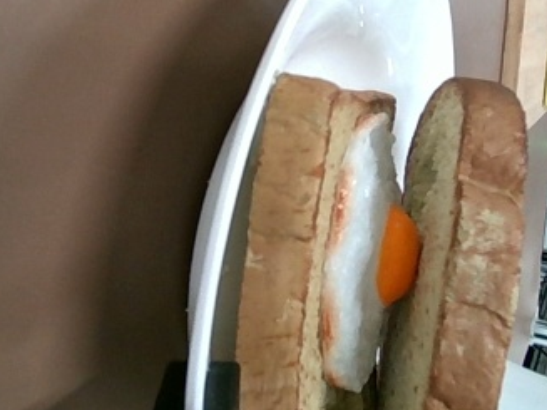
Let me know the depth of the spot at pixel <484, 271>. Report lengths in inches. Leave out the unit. 6.7
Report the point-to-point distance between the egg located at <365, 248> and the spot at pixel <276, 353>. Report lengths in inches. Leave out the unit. 1.8
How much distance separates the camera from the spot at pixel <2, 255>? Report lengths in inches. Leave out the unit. 4.8
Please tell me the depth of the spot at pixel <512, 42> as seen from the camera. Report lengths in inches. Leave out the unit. 24.1
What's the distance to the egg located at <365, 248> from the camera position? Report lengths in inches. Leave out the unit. 7.6
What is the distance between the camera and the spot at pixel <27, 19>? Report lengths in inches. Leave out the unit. 4.6
